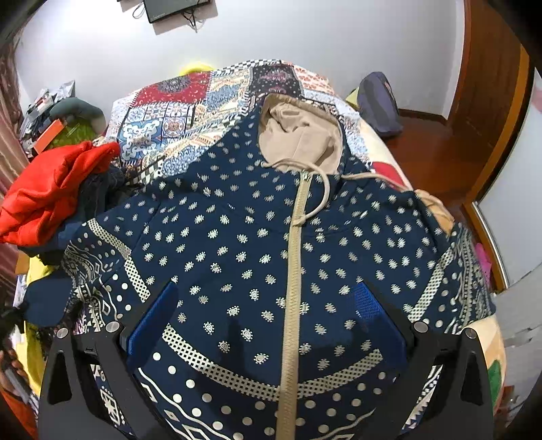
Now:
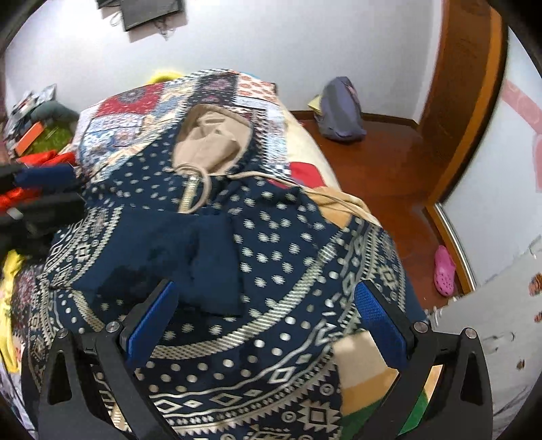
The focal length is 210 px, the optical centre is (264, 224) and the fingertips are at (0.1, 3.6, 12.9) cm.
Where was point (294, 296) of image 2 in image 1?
[426, 298]
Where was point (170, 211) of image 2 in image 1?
[284, 214]
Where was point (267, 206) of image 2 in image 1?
[389, 211]
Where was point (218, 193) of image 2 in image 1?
[336, 194]
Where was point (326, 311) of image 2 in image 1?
[452, 308]
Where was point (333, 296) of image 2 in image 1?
[456, 295]
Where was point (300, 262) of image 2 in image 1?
[425, 266]
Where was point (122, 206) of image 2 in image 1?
[213, 208]
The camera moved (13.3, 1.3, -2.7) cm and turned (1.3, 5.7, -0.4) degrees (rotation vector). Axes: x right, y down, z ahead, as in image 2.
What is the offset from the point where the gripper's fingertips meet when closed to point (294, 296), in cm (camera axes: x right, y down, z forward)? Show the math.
In image 1: (426, 298)
Lens distortion: too large to triangulate
Depth by eye ≈ 21.6 cm
Right of the camera ≈ 3.2 cm
Down from the camera ≈ 7.8 cm
Offset = (right, down, depth) − fingertips = (3.2, 7.8, 21.6) − (0.1, 3.6, 12.9) = (3.1, 4.2, 8.7) cm
Between the fingers? no
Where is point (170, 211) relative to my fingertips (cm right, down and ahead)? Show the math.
In image 1: (284, 214)
Lens distortion: too large to triangulate
Depth by eye ≈ 27.7 cm
Right of the camera ≈ -13.4 cm
Down from the camera ≈ -1.8 cm
Offset = (right, down, depth) − fingertips = (-13.4, -1.8, 27.7) − (0.1, 3.6, 12.9) = (-13.5, -5.4, 14.8) cm
Between the fingers? no
